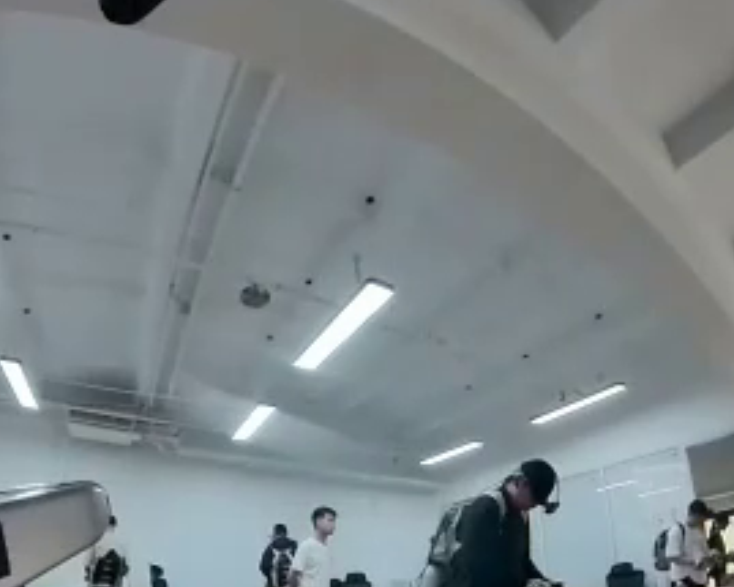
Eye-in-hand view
Query: Please tell me whether the surface at [536, 263] or the surface at [317, 124] is farther from the camera.
Result: the surface at [536, 263]
Query: Depth estimate for the surface at [347, 69], please. Answer in feet. No need to be exact.
Result: 3 feet
Query: I'm wondering how far the surface at [347, 69] is from the surface at [642, 484]. Answer in feet. No need to be exact.
Result: 18 feet
Query: Estimate, in the real 3D scene, the distance from the surface at [503, 342] to the surface at [154, 195]. Answer in feet. No need to be exact.
Result: 13 feet
Query: Quick check: how far is the surface at [514, 318] from the surface at [536, 263] (feet)? No need to be exact.
Result: 3 feet
Query: The surface at [514, 318] — depth (feet)? No need to be exact.
Result: 14 feet
Query: Give me the difference in range between the surface at [642, 484] and the surface at [154, 195], the first being farther. Answer in feet. No need to be exact.
Result: 5 feet
